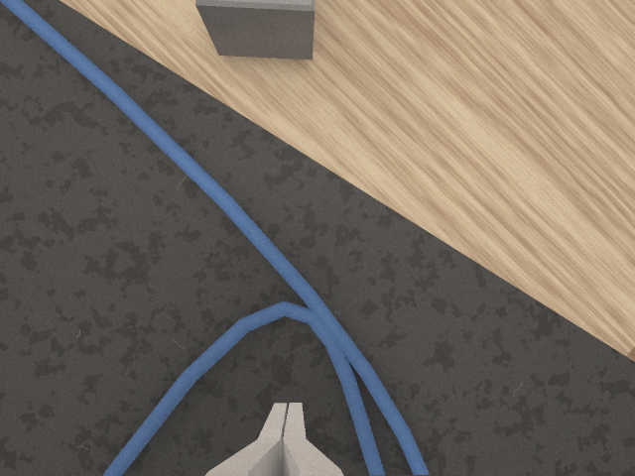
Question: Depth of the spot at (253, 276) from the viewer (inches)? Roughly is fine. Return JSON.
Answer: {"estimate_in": 7}

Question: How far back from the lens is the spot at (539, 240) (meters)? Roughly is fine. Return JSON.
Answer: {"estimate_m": 0.18}

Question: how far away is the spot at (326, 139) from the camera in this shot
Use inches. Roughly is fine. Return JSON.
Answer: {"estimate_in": 7}

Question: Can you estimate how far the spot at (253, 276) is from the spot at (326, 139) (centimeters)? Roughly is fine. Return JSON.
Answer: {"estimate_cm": 7}

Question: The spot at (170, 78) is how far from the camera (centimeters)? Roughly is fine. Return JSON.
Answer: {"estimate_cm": 17}

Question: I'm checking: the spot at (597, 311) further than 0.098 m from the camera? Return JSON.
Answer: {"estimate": true}

